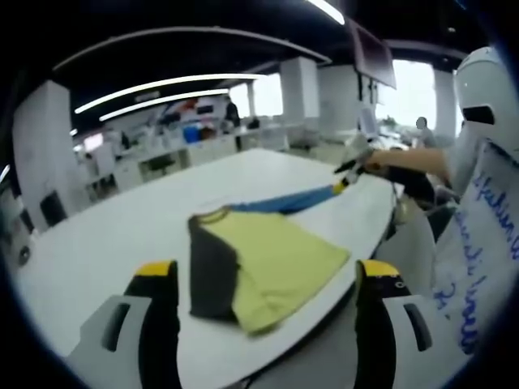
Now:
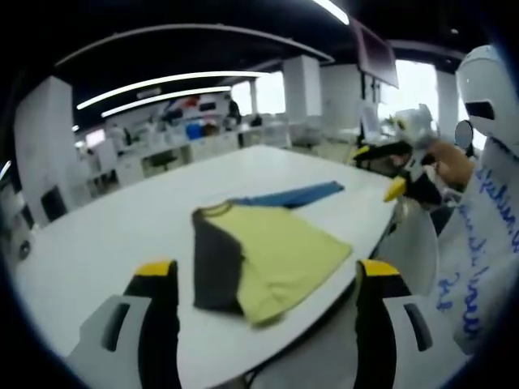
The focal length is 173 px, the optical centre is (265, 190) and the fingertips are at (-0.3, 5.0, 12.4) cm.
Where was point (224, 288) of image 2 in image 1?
[219, 297]
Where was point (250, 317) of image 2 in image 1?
[246, 326]
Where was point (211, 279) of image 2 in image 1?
[206, 287]
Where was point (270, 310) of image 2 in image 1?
[265, 319]
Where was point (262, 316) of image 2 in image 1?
[257, 325]
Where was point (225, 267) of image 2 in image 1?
[220, 276]
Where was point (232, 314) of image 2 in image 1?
[228, 323]
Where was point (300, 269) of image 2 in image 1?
[296, 277]
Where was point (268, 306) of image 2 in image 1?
[263, 315]
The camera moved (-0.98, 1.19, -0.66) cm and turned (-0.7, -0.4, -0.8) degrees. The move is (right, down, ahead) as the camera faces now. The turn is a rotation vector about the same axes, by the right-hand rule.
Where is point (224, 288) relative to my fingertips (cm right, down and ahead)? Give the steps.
Match in image 1: (219, 297)
Lens distortion: too large to triangulate
Estimated depth ≈ 29.3 cm
Right of the camera ≈ -8.1 cm
Down from the camera ≈ 19.4 cm
From the fingertips = (right, down, depth) - fingertips = (-8.1, 19.4, 29.3) - (-0.3, 5.0, 12.4) = (-7.8, 14.4, 16.9) cm
Is that point where the fingertips would close? no
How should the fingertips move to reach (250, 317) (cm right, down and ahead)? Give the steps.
Match in image 1: (246, 326)
Lens distortion: too large to triangulate
Estimated depth ≈ 23.6 cm
Right of the camera ≈ -2.4 cm
Down from the camera ≈ 21.7 cm
From the fingertips = (right, down, depth) - fingertips = (-2.4, 21.7, 23.6) - (-0.3, 5.0, 12.4) = (-2.1, 16.7, 11.2) cm
Is that point where the fingertips would close? no
